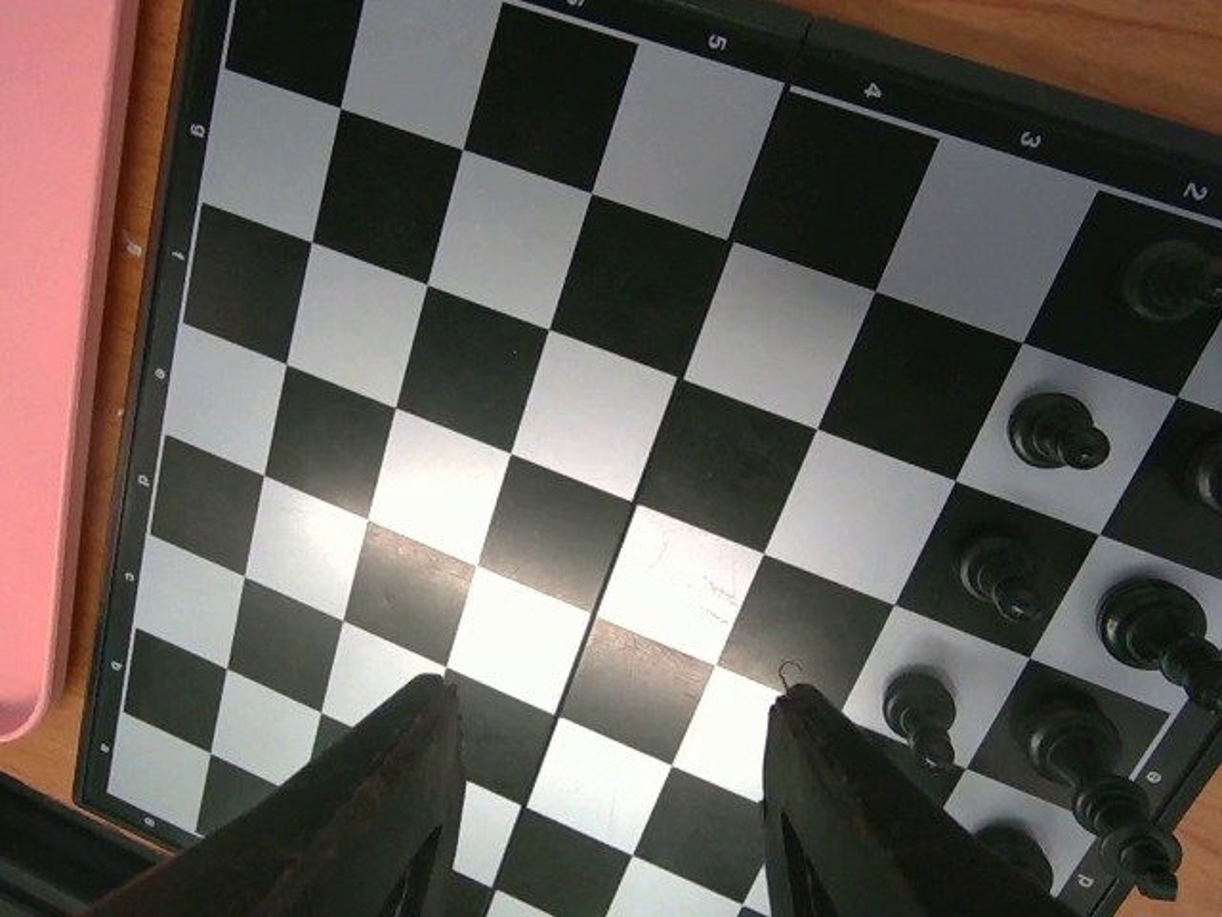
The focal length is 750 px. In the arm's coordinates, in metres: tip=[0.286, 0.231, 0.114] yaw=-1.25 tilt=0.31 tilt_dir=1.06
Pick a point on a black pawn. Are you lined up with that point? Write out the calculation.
Black pawn: pixel (1054, 434)
Going straight down, the gripper lands at: (698, 524)
Error right in the image ~ 0.069 m
Error up in the image ~ 0.027 m
Image right, in the arm's axes = (cos(yaw), sin(yaw)) = (cos(-1.25), sin(-1.25)) = (0.315, -0.949)
Image up, in the arm's axes = (-sin(yaw), cos(yaw)) = (0.949, 0.315)
Move = error right * image right + error up * image up = 0.069 * (0.315, -0.949) + 0.027 * (0.949, 0.315) = (0.047, -0.057) m
Goal = tip + move = (0.286, 0.231) + (0.047, -0.057) = (0.333, 0.174) m
Length of the move = sqrt(0.047**2 + (-0.057)**2) = 0.074 m
Lined up (within 0.02 m)? 0.074 >= 0.02, so no
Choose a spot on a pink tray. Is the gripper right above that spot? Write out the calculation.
Pink tray: pixel (65, 48)
Going straight down, the gripper lands at: (698, 524)
Error right in the image ~ -0.173 m
Error up in the image ~ 0.116 m
Image right, in the arm's axes = (cos(yaw), sin(yaw)) = (cos(-1.25), sin(-1.25)) = (0.315, -0.949)
Image up, in the arm's axes = (-sin(yaw), cos(yaw)) = (0.949, 0.315)
Move = error right * image right + error up * image up = -0.173 * (0.315, -0.949) + 0.116 * (0.949, 0.315) = (0.056, 0.201) m
Goal = tip + move = (0.286, 0.231) + (0.056, 0.201) = (0.342, 0.432) m
Length of the move = sqrt(0.056**2 + 0.201**2) = 0.209 m
Lined up (within 0.02 m)? 0.209 >= 0.02, so no
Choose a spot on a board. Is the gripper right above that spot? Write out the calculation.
Board: pixel (596, 339)
Going straight down, the gripper lands at: (698, 524)
Error right in the image ~ -0.025 m
Error up in the image ~ 0.042 m
Image right, in the arm's axes = (cos(yaw), sin(yaw)) = (cos(-1.25), sin(-1.25)) = (0.315, -0.949)
Image up, in the arm's axes = (-sin(yaw), cos(yaw)) = (0.949, 0.315)
Move = error right * image right + error up * image up = -0.025 * (0.315, -0.949) + 0.042 * (0.949, 0.315) = (0.032, 0.037) m
Goal = tip + move = (0.286, 0.231) + (0.032, 0.037) = (0.318, 0.268) m
Length of the move = sqrt(0.032**2 + 0.037**2) = 0.049 m
Lined up (within 0.02 m)? 0.049 >= 0.02, so no
